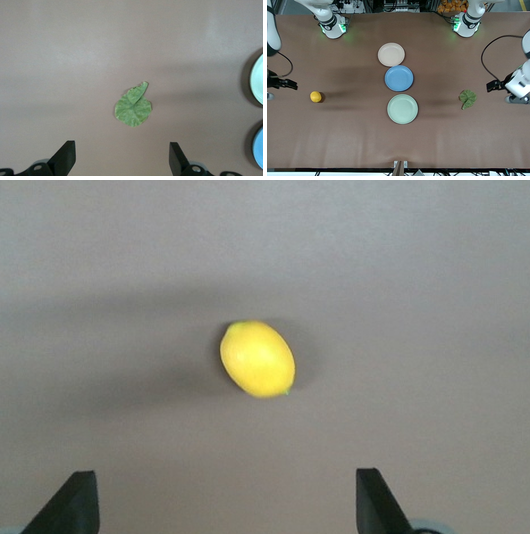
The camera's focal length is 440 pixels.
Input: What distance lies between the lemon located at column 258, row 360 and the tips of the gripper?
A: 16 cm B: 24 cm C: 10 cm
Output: B
